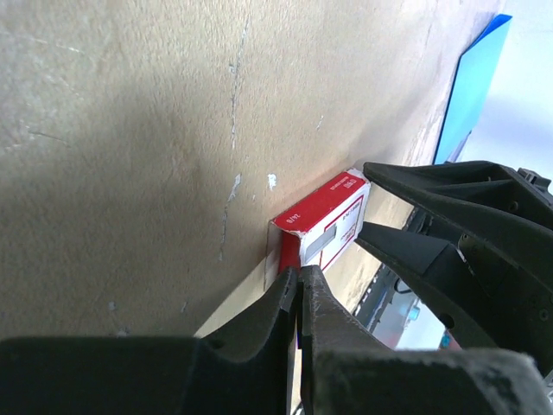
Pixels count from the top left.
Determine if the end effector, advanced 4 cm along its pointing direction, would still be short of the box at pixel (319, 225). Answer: no
